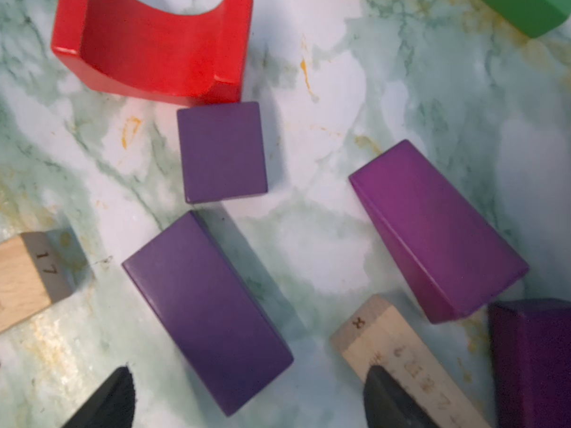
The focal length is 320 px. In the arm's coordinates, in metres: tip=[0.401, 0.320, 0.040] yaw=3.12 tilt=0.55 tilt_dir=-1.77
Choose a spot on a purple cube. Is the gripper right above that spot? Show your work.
Purple cube: pixel (221, 151)
Where the gripper would land: (238, 364)
Gap right in the picture ≈ -0.006 m
Gap up in the picture ≈ 0.068 m
Picture right, in the arm's axes = (cos(yaw), sin(yaw)) = (cos(3.12), sin(3.12)) = (-1.000, 0.022)
Picture up, in the arm's axes = (-sin(yaw), cos(yaw)) = (-0.022, -1.000)
Move = gap right × picture right + gap up × picture up = -0.006 × (-1.000, 0.022) + 0.068 × (-0.022, -1.000) = (0.005, -0.068) m
New position = tip + move = (0.401, 0.320) + (0.005, -0.068) = (0.406, 0.252) m
Length of the move = √(0.005² + (-0.068)²) = 0.068 m
Lined up (within 0.02 m)? 0.068 ≥ 0.02, so no
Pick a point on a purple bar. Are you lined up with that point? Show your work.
Purple bar: pixel (206, 311)
Where the gripper would land: (238, 364)
Gap right in the picture ≈ -0.011 m
Gap up in the picture ≈ 0.017 m
Picture right, in the arm's axes = (cos(yaw), sin(yaw)) = (cos(3.12), sin(3.12)) = (-1.000, 0.022)
Picture up, in the arm's axes = (-sin(yaw), cos(yaw)) = (-0.022, -1.000)
Move = gap right × picture right + gap up × picture up = -0.011 × (-1.000, 0.022) + 0.017 × (-0.022, -1.000) = (0.011, -0.017) m
New position = tip + move = (0.401, 0.320) + (0.011, -0.017) = (0.412, 0.303) m
Length of the move = √(0.011² + (-0.017)²) = 0.02025 m
Lined up (within 0.02 m)? 0.02025 ≥ 0.02, so no
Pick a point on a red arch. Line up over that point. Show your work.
Red arch: pixel (146, 39)
Where the gripper would land: (238, 364)
Gap right in the picture ≈ -0.034 m
Gap up in the picture ≈ 0.104 m
Picture right, in the arm's axes = (cos(yaw), sin(yaw)) = (cos(3.12), sin(3.12)) = (-1.000, 0.022)
Picture up, in the arm's axes = (-sin(yaw), cos(yaw)) = (-0.022, -1.000)
Move = gap right × picture right + gap up × picture up = -0.034 × (-1.000, 0.022) + 0.104 × (-0.022, -1.000) = (0.032, -0.105) m
New position = tip + move = (0.401, 0.320) + (0.032, -0.105) = (0.433, 0.215) m
Length of the move = √(0.032² + (-0.105)²) = 0.110 m
Lined up already (within 0.02 m)? 0.110 ≥ 0.02, so no
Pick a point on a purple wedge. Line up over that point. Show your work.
Purple wedge: pixel (436, 230)
Where the gripper would land: (238, 364)
Gap right in the picture ≈ 0.072 m
Gap up in the picture ≈ 0.044 m
Picture right, in the arm's axes = (cos(yaw), sin(yaw)) = (cos(3.12), sin(3.12)) = (-1.000, 0.022)
Picture up, in the arm's axes = (-sin(yaw), cos(yaw)) = (-0.022, -1.000)
Move = gap right × picture right + gap up × picture up = 0.072 × (-1.000, 0.022) + 0.044 × (-0.022, -1.000) = (-0.073, -0.042) m
New position = tip + move = (0.401, 0.320) + (-0.073, -0.042) = (0.328, 0.278) m
Length of the move = √((-0.073)² + (-0.042)²) = 0.084 m
Lined up already (within 0.02 m)? 0.084 ≥ 0.02, so no
